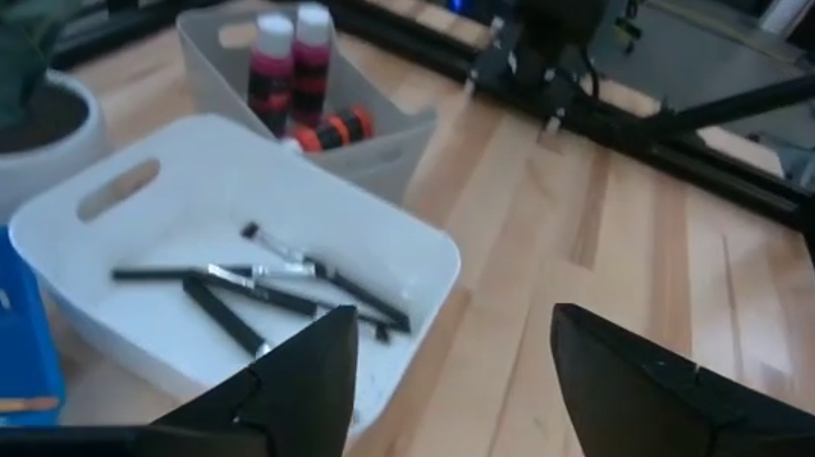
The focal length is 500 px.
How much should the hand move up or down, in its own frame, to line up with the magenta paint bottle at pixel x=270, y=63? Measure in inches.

Move the gripper 2 inches up.

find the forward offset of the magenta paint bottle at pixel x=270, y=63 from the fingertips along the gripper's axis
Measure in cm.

31 centimeters more.

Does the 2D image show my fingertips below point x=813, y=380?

No.

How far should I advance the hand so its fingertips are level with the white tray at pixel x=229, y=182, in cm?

Around 23 centimeters to go.

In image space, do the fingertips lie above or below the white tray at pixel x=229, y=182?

The fingertips appear below the white tray at pixel x=229, y=182 in the picture.

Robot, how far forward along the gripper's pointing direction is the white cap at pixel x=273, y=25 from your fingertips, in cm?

That'd be 30 centimeters.

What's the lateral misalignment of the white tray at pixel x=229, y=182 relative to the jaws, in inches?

It's 6 inches left.

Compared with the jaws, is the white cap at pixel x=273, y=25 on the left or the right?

Left.

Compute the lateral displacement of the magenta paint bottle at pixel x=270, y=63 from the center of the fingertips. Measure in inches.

5 inches left, approximately.

